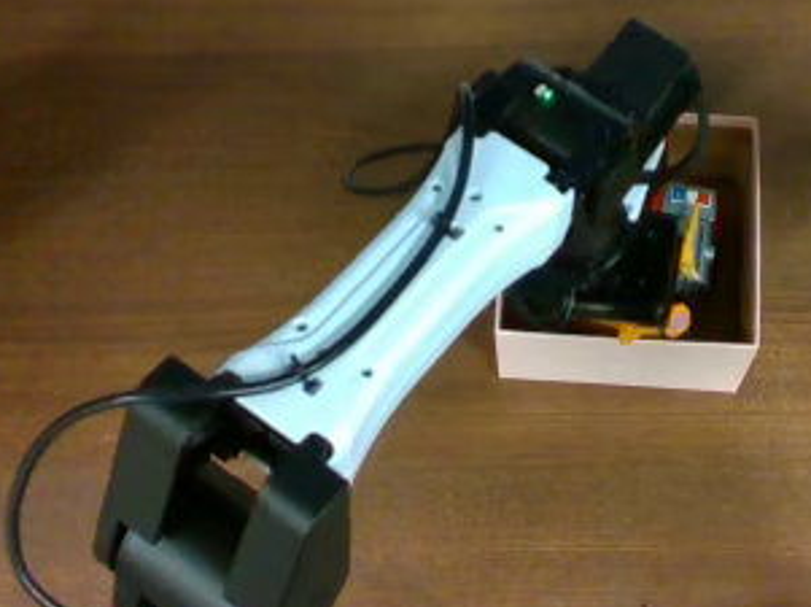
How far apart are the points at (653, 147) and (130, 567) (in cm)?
34.3
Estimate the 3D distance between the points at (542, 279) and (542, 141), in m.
0.194
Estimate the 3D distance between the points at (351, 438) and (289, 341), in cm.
4.9
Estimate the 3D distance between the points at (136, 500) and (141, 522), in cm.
1.0
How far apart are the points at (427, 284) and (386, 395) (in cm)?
5.0
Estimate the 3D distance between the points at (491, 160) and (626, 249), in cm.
18.4
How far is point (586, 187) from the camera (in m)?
0.575
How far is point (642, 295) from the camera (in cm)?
72.9
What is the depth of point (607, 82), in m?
0.646
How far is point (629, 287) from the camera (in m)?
0.733
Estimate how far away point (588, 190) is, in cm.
58.2
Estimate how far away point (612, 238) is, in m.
0.691
